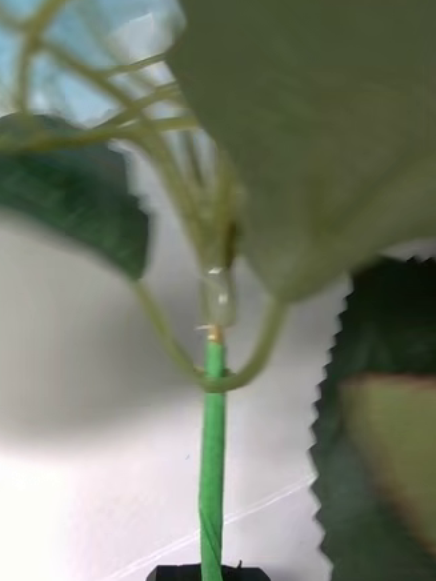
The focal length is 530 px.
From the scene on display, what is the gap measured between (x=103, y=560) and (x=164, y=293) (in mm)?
64

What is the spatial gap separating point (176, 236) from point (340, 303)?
0.042 metres

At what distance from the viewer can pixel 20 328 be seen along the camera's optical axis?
0.128m

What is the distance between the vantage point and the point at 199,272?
0.411 ft

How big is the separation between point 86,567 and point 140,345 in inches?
2.09

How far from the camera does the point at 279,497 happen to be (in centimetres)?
11.6

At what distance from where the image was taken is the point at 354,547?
10.9cm

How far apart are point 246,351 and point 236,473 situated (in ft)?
0.093

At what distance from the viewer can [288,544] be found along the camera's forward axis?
0.114 m

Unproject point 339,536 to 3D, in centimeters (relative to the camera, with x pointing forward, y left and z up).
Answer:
(11.1, -2.7, -5.4)

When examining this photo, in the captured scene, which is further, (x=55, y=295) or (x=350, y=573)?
(x=55, y=295)

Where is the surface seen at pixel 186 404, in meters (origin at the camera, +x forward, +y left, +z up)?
(0.122, 0.008, -0.027)

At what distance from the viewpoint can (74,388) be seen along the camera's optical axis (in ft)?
0.409

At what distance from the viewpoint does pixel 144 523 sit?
0.386ft

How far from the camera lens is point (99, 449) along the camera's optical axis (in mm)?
122

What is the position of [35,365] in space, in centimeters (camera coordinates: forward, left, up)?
(12.6, 4.5, -1.9)

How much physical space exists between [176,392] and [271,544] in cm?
4.1

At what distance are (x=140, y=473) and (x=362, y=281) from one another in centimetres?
6.8

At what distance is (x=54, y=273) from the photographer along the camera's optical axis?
0.130m
